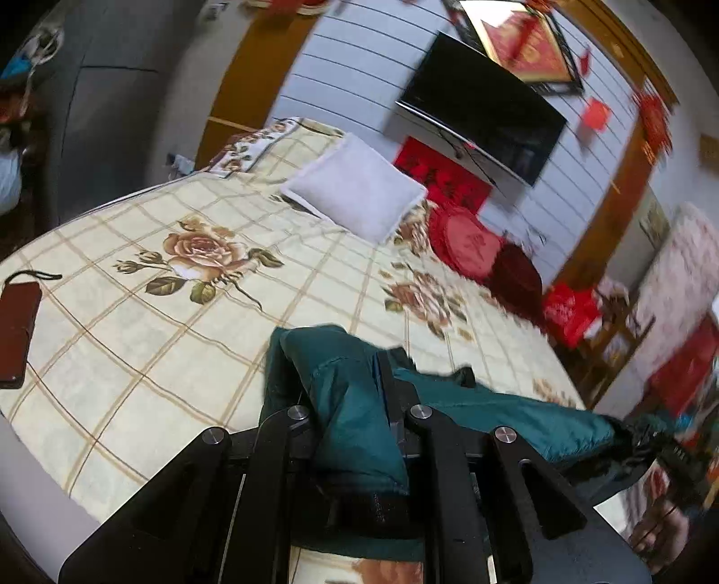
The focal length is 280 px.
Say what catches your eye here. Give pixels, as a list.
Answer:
- strap [30,272]

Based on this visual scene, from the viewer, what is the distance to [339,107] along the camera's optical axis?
3.376ft

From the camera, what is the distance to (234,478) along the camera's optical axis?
0.207 ft

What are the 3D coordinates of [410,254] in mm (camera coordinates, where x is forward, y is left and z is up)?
(1072, -217, 162)

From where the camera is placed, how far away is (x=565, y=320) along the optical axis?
1.141 metres

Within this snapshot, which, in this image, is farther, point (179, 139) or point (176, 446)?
point (179, 139)

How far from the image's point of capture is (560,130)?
0.845 m

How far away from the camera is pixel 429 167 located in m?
1.150

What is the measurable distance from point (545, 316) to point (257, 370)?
5.000 ft

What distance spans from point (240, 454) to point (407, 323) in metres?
0.528

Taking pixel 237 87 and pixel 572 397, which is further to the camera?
pixel 237 87

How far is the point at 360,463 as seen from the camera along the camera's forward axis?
2.52 inches

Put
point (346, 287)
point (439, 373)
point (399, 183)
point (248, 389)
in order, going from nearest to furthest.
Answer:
point (248, 389) < point (439, 373) < point (346, 287) < point (399, 183)

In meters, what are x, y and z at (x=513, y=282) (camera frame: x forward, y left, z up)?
(1.221, -0.781, 0.064)

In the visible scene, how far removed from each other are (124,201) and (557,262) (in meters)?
1.881

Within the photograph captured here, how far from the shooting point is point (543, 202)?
1.141 meters

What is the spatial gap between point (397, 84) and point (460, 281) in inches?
35.73

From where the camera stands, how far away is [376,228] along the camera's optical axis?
35.27 inches
